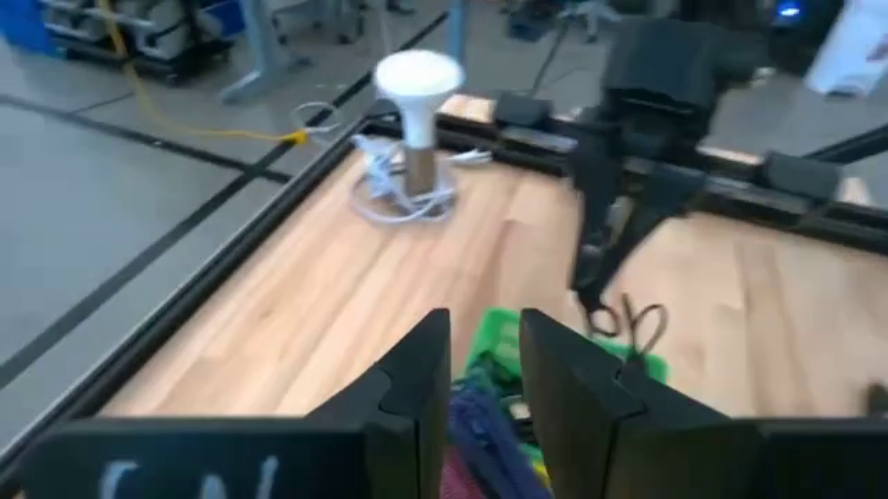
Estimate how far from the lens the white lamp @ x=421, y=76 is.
Approximately 18.4 inches.
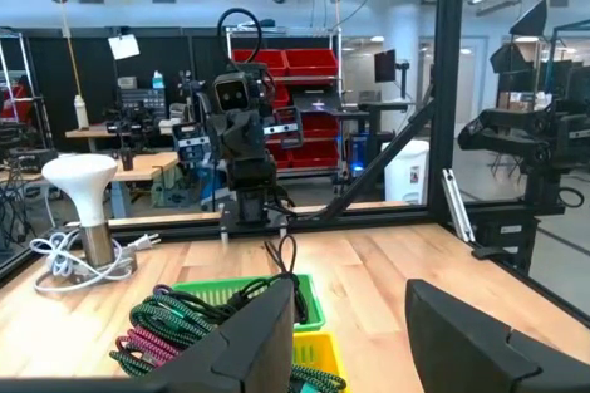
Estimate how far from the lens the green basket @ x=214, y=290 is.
Approximately 17.6 inches.
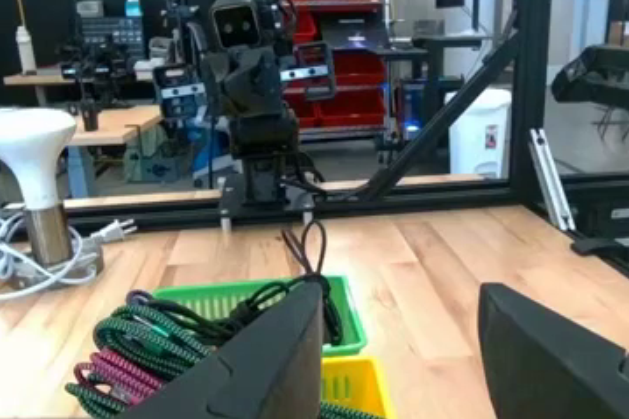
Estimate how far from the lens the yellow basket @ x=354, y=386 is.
Approximately 13.5 inches.
